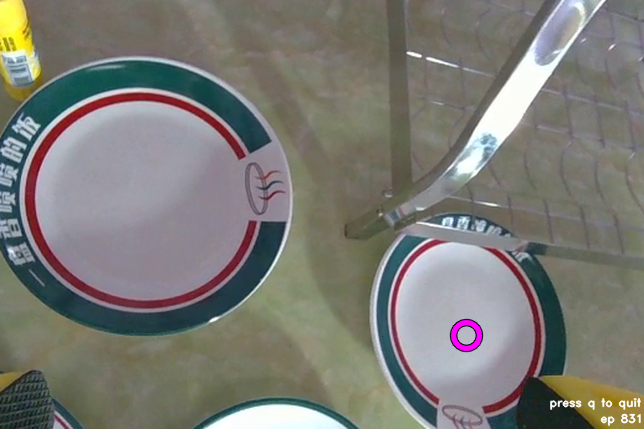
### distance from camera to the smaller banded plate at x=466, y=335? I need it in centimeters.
39.5 cm

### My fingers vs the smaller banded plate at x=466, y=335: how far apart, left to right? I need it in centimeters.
14.6 cm to the right

